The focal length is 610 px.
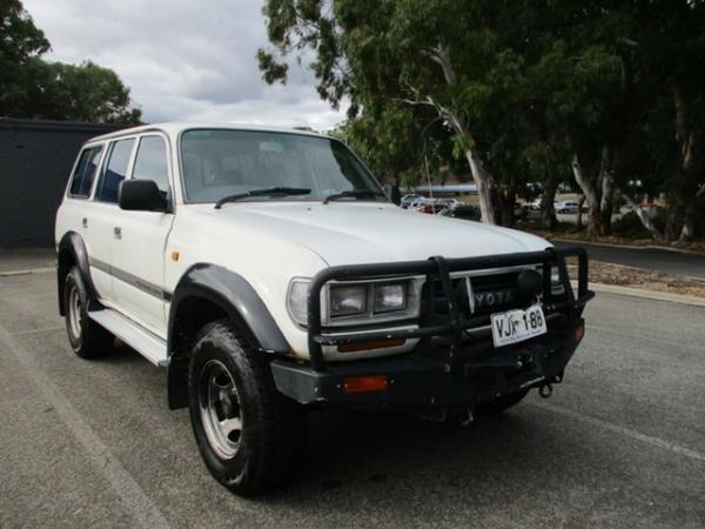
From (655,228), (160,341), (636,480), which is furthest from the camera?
(655,228)

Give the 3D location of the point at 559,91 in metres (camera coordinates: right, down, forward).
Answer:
(4.81, -4.02, 14.16)

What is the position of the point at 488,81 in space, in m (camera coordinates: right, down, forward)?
(3.10, -4.18, 13.96)

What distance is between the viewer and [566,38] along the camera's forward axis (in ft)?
50.6

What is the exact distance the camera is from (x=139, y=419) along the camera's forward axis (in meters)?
4.00

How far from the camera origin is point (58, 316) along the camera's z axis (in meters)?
7.46

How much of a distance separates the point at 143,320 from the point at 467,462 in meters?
2.30

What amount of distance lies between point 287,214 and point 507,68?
11787 mm

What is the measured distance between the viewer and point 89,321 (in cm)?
514

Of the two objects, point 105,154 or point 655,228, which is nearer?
point 105,154

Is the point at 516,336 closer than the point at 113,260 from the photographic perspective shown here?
Yes

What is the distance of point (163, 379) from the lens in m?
4.88

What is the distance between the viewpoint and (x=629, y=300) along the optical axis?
28.0 ft

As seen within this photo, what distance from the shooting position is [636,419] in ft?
13.2

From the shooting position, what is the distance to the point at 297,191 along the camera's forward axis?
13.0 feet

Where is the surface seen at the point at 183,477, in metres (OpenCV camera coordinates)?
(-0.88, 1.11, 3.18)

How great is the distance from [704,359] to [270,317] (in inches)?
179

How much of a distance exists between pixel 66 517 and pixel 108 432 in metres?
1.02

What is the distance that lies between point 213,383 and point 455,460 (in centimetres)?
139

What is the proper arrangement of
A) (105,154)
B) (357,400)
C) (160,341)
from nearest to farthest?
1. (357,400)
2. (160,341)
3. (105,154)

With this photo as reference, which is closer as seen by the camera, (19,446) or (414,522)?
(414,522)

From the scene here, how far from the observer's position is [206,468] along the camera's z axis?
10.7 feet

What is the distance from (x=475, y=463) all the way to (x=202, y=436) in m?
1.47
